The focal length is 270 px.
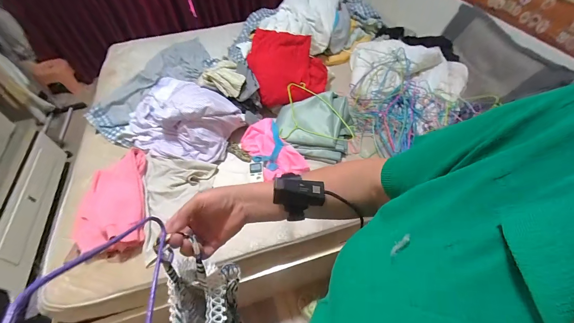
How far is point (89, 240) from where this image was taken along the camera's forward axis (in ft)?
2.973

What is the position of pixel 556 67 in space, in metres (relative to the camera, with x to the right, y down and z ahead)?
(1.185, -0.411, 1.165)

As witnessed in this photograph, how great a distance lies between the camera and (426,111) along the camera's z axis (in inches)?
47.99

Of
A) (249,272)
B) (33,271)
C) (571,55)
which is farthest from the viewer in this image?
(33,271)

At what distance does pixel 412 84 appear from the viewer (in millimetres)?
1340

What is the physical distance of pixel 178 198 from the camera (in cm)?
105.3

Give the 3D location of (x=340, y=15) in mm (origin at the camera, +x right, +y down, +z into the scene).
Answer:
(390, -1062, 1939)

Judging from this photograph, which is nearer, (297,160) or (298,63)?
(297,160)

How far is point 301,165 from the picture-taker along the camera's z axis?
44.21 inches

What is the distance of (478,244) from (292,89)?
4.032 feet

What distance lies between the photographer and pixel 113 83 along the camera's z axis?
5.753 ft

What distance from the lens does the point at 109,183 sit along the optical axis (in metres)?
1.001

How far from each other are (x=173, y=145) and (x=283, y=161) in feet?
1.651

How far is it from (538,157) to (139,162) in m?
1.215

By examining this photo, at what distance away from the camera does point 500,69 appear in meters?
1.238

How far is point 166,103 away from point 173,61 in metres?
0.635

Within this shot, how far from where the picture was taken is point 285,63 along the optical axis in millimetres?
1293

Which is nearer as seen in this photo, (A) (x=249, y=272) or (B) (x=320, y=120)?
(A) (x=249, y=272)

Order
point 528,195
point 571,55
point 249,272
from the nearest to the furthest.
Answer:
point 528,195 < point 249,272 < point 571,55

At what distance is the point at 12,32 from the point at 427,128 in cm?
255.8

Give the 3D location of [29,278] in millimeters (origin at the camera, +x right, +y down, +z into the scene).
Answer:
(-1254, 569, 1293)

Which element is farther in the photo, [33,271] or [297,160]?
[33,271]

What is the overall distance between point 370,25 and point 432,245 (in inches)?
86.97
